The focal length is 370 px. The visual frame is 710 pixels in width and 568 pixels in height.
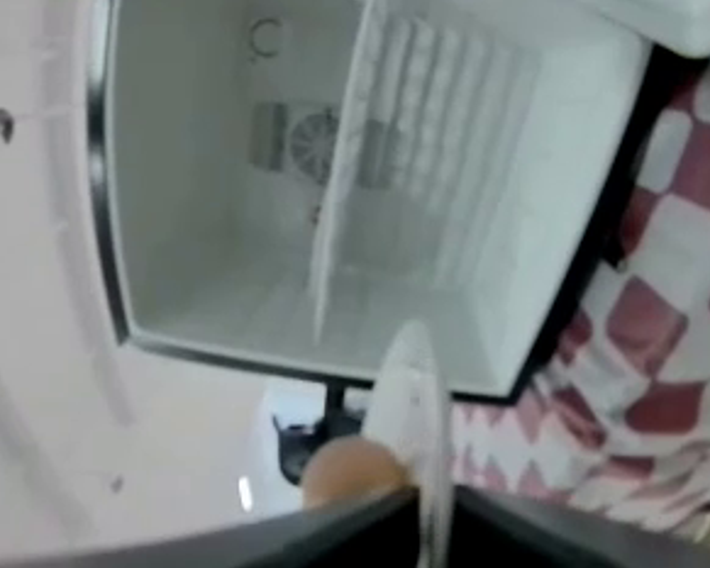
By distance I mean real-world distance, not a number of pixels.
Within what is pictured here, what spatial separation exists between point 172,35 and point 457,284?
462 millimetres

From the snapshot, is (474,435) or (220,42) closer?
(220,42)

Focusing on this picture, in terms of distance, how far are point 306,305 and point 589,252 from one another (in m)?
0.32

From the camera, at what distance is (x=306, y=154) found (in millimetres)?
472

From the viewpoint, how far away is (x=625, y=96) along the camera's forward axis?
22.5 centimetres

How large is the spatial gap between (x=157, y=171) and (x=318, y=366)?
25.3 cm

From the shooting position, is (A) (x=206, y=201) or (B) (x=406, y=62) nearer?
(B) (x=406, y=62)

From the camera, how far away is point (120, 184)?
0.31 meters

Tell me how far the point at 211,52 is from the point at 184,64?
0.05m

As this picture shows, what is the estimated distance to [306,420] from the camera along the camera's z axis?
3.369 feet

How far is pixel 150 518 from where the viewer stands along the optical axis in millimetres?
3275

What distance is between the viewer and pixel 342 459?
5.25 inches

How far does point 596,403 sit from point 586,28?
325 mm

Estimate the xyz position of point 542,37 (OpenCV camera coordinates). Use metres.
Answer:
(0.174, -0.249, 0.297)

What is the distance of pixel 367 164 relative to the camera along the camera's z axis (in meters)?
0.47

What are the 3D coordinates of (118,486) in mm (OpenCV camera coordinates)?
(-2449, 1948, 3186)

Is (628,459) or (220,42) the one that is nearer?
(628,459)

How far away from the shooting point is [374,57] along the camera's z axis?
0.37 meters

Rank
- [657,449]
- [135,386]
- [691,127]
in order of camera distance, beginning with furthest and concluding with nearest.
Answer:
[135,386] → [657,449] → [691,127]

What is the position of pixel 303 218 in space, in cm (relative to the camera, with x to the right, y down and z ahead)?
(-7.2, -9.1, 51.3)

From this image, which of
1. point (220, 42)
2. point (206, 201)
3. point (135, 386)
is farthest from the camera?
point (135, 386)

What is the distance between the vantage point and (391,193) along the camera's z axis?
19.23 inches

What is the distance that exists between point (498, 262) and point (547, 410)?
0.629ft
